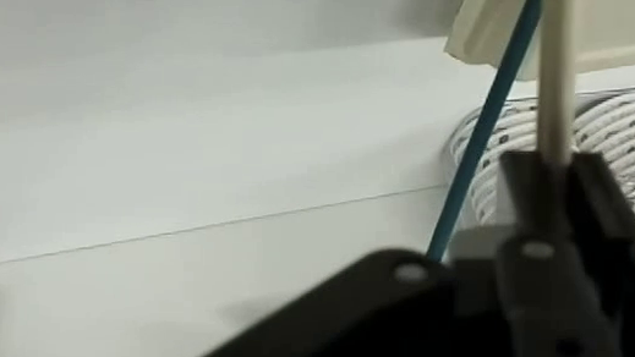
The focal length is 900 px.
please estimate depth for the spot at pixel (529, 110)
Use a full sentence. From the lens, the spot at pixel (529, 110) is about 64.3 centimeters away.
What is the distance between the white counter at (110, 78) and the blue-green rod at (497, 103), measured point to point? Use a full sentence. The vector from the white counter at (110, 78) to the blue-green rod at (497, 103) has a length of 22.1 centimeters.
Which sits closer to the camera, the blue-green rod at (497, 103) or the white counter at (110, 78), in this frame? Use a full sentence. From the camera's viewpoint, the closer of the blue-green rod at (497, 103) and the white counter at (110, 78) is the blue-green rod.
For this image, determine the depth of the spot at pixel (126, 256). Use a full sentence. The distance between the camera and the spot at pixel (126, 256) comes out to 67.0 centimeters.
Find the real distance, not the image one, between the spot at pixel (223, 61) and the spot at pixel (338, 261). Use a full sentence. The real-world distance between the spot at pixel (223, 61) and the spot at pixel (338, 261) is approximately 24.4 centimeters.
